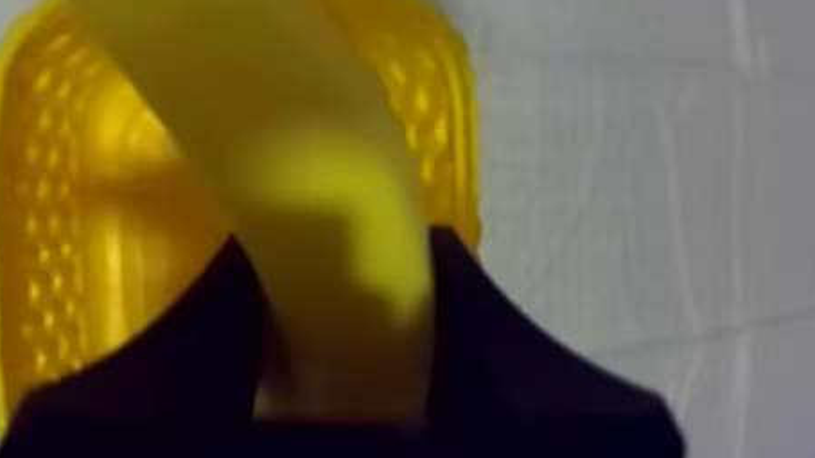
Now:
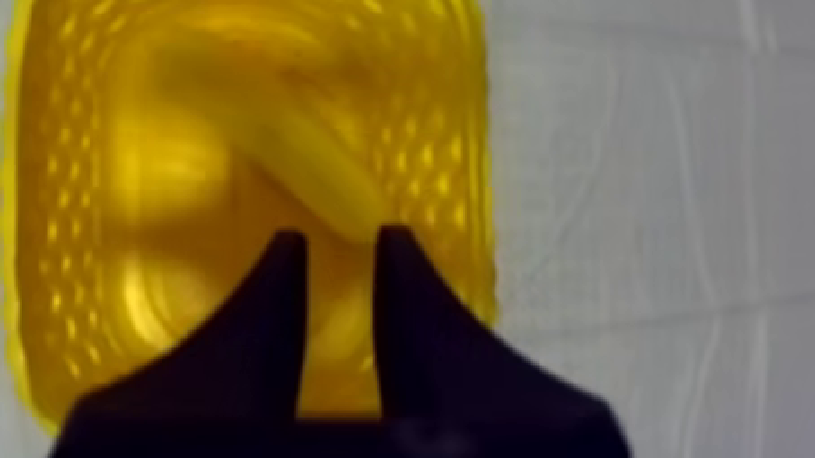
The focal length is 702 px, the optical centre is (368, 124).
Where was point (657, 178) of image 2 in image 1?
[644, 206]
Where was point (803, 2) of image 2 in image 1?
[794, 21]
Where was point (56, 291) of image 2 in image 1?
[40, 352]
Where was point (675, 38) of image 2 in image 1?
[665, 63]
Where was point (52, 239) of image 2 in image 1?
[34, 299]
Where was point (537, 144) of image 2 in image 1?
[524, 177]
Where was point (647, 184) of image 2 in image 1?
[633, 212]
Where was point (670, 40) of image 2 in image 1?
[660, 65]
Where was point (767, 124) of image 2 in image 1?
[755, 147]
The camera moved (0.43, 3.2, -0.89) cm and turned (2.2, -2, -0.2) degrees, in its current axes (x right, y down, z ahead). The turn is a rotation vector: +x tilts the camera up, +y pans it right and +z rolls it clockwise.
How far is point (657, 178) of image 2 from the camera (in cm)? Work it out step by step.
Same point in image 1: (644, 206)
Lens distortion: too large to triangulate
Depth by eye ≈ 38.8 cm
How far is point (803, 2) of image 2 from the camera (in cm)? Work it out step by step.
Same point in image 1: (794, 21)
Lens distortion: too large to triangulate
Depth by eye ≈ 43.1 cm
